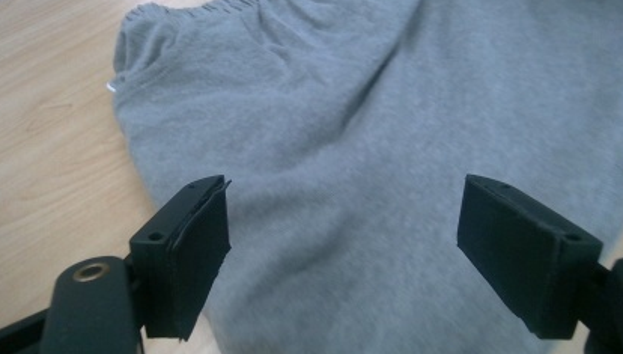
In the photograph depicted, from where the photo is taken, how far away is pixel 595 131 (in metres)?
0.191

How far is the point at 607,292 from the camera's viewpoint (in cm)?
6.1

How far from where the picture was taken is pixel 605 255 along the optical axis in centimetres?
15.8

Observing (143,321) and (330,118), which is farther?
(330,118)

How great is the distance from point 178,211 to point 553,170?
0.195 meters

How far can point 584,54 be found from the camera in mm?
233

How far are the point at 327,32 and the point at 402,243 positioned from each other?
153mm

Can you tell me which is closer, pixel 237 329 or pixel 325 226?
pixel 237 329

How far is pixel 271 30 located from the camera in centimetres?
23.2

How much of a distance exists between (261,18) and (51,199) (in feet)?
0.584

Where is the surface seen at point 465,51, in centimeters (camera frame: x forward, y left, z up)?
(23.4, -11.1, 9.0)

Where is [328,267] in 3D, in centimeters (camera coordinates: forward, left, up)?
(15.6, -0.8, -4.3)

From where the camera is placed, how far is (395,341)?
144mm

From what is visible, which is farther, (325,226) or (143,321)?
(325,226)

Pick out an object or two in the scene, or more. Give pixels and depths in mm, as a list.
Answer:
- grey cloth (351, 146): 195 mm

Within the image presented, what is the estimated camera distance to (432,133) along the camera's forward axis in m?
0.199

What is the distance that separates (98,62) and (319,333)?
0.838 ft

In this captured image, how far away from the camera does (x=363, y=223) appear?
6.79 inches
